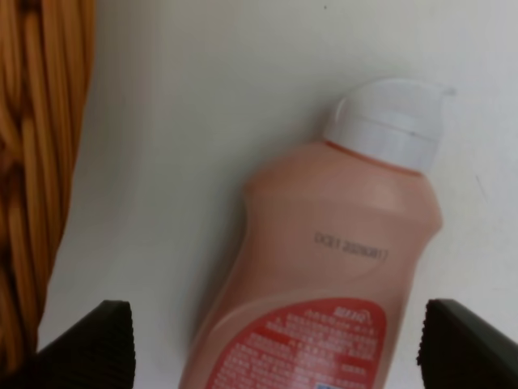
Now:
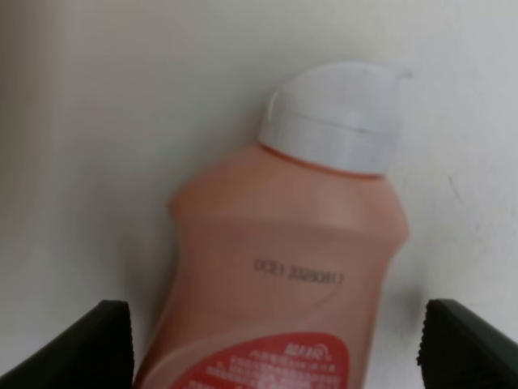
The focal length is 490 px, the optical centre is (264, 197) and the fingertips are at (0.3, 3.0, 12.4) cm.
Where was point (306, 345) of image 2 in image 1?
[352, 309]
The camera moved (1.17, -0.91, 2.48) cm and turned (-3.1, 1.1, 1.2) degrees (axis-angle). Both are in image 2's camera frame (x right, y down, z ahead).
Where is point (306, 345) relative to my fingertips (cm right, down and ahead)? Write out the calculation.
Same point in image 1: (352, 309)
Lens distortion: small
Corrected for the turn = (352, 309) rotated by (3.1, -1.1, -1.2) degrees = (343, 279)
Disparity in y = 279 - 345 = -66 px
Pixels from centre = 279 - 197 = 82 px
Depth = (focal length * move down - pixels from centre * move ahead) / disparity = (490 * (-0.91) - 82 * 2.48) / (-66) = (-445.9 - 203.36) / (-66) = -649.26 / (-66) = 9.8 cm
Right of the camera = (x - centre x) * depth / focal length = (306 - 264) * 9.8 / 490 = 0.8 cm
Down from the camera = (y - centre y) * depth / focal length = (345 - 197) * 9.8 / 490 = 3.0 cm
From the fingertips = (right, down, depth) - fingertips = (0.8, 3.0, 9.8) - (0.3, 3.0, 12.4) = (0.5, 0.0, -2.6) cm
Between the fingers? maybe
